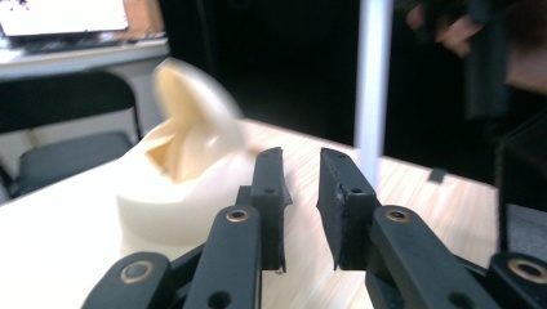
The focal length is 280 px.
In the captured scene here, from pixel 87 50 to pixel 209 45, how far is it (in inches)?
24.68

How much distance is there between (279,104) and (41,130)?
1.113 metres

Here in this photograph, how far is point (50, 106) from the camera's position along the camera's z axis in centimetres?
83.9

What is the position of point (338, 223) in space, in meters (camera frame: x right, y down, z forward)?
(0.018, 0.019, 0.078)

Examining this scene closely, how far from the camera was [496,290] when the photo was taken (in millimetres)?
51

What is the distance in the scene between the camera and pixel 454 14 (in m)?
0.209

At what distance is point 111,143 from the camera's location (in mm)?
1162

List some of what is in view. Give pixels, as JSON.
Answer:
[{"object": "tub", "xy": [186, 193]}, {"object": "strip", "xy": [373, 83]}]

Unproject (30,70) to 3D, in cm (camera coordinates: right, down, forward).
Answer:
(-106.1, -37.0, 121.2)

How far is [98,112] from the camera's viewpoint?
93.4 centimetres

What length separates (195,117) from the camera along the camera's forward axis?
211 mm

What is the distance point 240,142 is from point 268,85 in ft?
4.166

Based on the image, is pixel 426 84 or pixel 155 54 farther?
pixel 155 54

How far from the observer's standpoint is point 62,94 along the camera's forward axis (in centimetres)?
83.8

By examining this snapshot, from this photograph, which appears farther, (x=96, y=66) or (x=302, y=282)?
(x=96, y=66)

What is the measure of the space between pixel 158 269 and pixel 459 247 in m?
0.380

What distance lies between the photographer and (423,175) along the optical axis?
1.553 feet

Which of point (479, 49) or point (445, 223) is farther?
point (445, 223)
